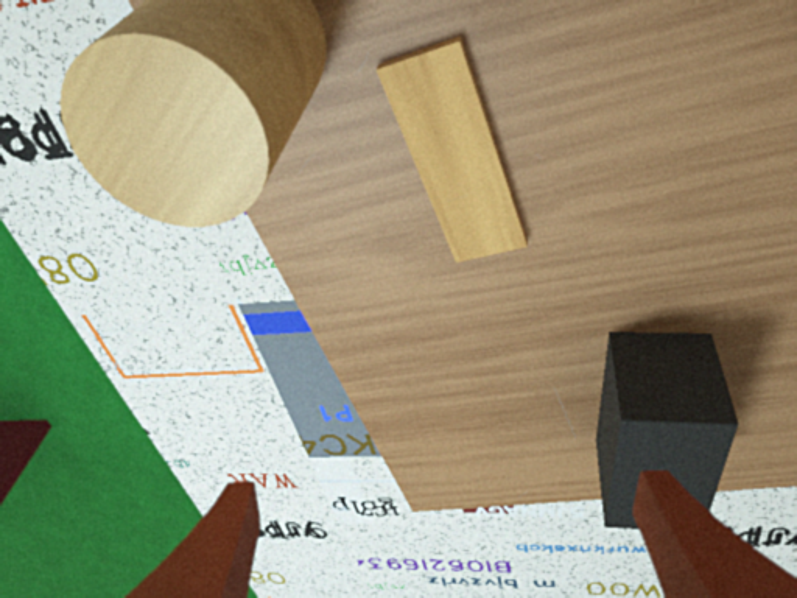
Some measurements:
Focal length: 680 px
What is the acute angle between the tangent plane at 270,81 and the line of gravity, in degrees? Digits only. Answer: 0
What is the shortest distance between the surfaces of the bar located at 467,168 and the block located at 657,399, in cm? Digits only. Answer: 6.4
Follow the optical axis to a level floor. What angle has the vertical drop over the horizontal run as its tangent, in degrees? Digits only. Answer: 48
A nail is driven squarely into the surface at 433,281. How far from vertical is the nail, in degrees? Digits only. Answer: 0
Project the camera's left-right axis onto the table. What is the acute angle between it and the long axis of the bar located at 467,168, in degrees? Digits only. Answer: 68
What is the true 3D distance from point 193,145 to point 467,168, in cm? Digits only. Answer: 11.0
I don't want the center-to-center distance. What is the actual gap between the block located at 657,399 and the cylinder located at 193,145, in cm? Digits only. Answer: 16.8
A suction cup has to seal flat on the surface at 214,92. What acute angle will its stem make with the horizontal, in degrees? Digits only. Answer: 90
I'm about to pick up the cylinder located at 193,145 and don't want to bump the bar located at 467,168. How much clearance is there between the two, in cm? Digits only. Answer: 1.9
